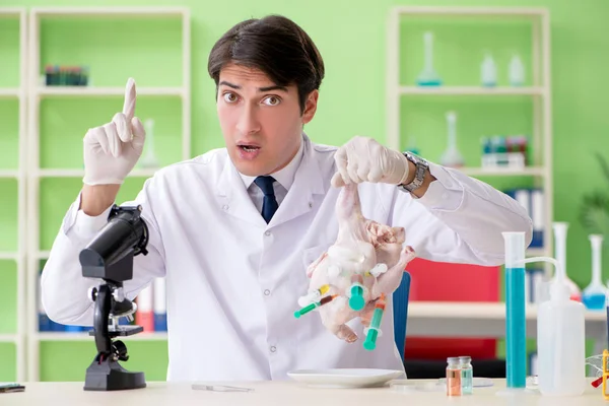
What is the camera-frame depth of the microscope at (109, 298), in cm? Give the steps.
Edge pixels: (113, 205), (113, 390)
True size parallel to the image plane ≈ 27.6 cm
Size in the image = 390 - 205 = 185 px
Focal length ≈ 1390 px
Depth = focal length × true size / size in the image = 1390 × 27.6 / 185 = 207.4 cm
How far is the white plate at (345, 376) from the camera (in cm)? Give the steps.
Edge pixels: (289, 376), (403, 376)
True size parallel to the image plane ≈ 17.2 cm
Size in the image = 403 - 289 = 114 px
Depth = focal length × true size / size in the image = 1390 × 17.2 / 114 = 209.7 cm
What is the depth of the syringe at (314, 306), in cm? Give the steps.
Edge pixels: (294, 316), (334, 295)
True size parallel to the image plane ≈ 6.9 cm
Size in the image = √((334 - 294)² + (316 - 295)²) = 45 px
Depth = focal length × true size / size in the image = 1390 × 6.9 / 45 = 213.1 cm
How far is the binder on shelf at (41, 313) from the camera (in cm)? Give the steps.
Edge pixels: (41, 272), (44, 331)
True size parallel to the image plane ≈ 21.8 cm
Size in the image = √((44 - 41)² + (331 - 272)²) = 59 px
Depth = focal length × true size / size in the image = 1390 × 21.8 / 59 = 513.6 cm
